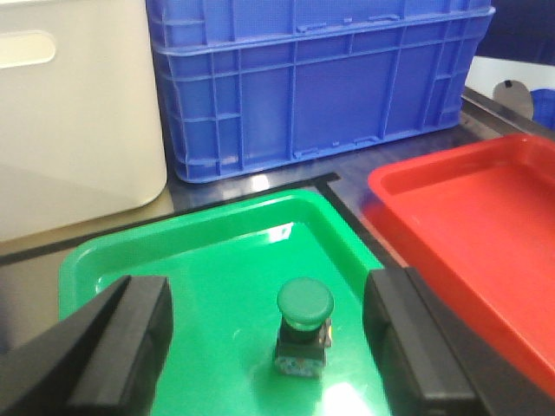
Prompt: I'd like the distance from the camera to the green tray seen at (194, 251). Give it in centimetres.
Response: ~41.8 centimetres

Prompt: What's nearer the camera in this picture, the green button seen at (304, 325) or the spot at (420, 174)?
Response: The green button seen at (304, 325)

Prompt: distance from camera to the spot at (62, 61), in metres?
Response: ~0.346 metres

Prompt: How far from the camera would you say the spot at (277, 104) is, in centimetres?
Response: ~48.6 centimetres

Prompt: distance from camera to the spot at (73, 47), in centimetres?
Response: ~34.4 centimetres

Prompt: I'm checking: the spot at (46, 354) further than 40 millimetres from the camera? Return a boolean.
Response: True

